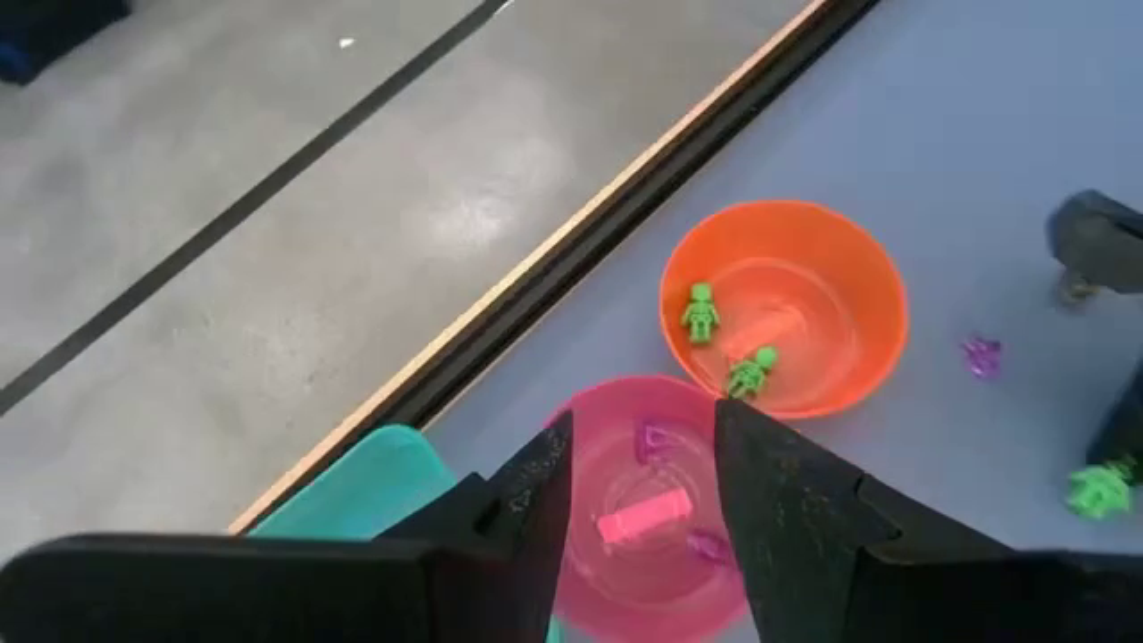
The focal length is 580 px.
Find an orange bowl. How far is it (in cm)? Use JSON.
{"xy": [784, 306], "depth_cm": 32.7}
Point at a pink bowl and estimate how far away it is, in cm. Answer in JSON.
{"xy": [608, 581], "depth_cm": 28.3}
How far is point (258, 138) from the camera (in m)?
1.630
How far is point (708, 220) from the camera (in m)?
0.306
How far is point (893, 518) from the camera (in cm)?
6.3
